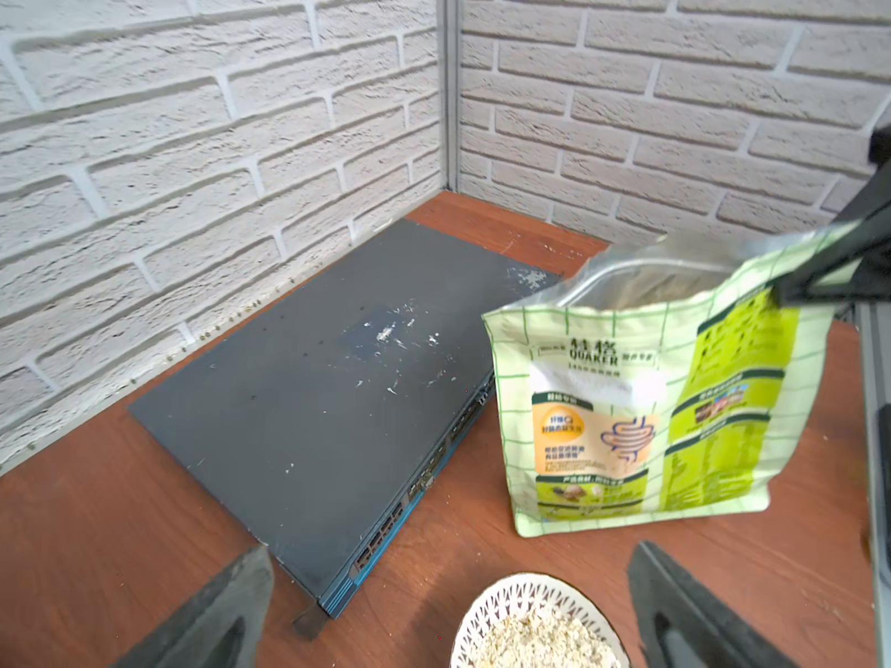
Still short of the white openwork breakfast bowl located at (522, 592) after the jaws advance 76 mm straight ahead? yes
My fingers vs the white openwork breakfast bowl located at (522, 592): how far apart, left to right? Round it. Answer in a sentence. The off-center distance of the white openwork breakfast bowl located at (522, 592) from the gripper centerline is 0.05 m right.
